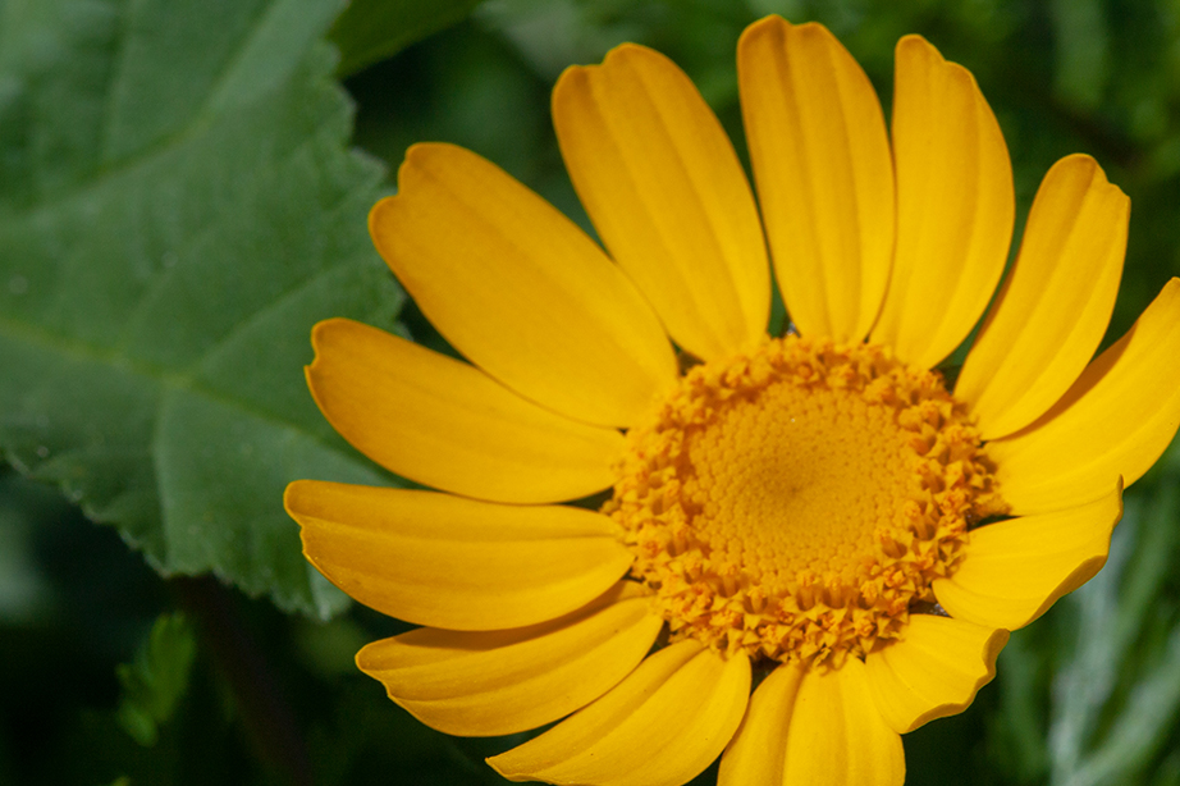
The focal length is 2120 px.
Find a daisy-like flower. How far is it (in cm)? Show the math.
Pixel: (733, 434)
Edges: (358, 601), (1121, 250)
Size in the image = √((1121 - 358)² + (601 - 250)²) = 840 px
Actual size ≈ 4.2 cm
Distance from the camera = focal length × actual size / size in the image = 2120 × 4.2 / 840 = 10.6 cm
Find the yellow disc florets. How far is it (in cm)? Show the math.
Pixel: (800, 497)
Edges: (631, 543), (978, 451)
Size in the image = √((978 - 631)² + (543 - 451)²) = 359 px
Actual size ≈ 1.8 cm
Distance from the camera = focal length × actual size / size in the image = 2120 × 1.8 / 359 = 10.6 cm
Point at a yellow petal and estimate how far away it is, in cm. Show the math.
Pixel: (456, 554)
Edges: (302, 535), (618, 575)
Size in the image = √((618 - 302)² + (575 - 535)²) = 319 px
Actual size ≈ 1.6 cm
Distance from the camera = focal length × actual size / size in the image = 2120 × 1.6 / 319 = 10.6 cm
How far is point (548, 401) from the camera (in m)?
0.112
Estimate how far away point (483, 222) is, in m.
0.109
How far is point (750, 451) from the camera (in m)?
0.112
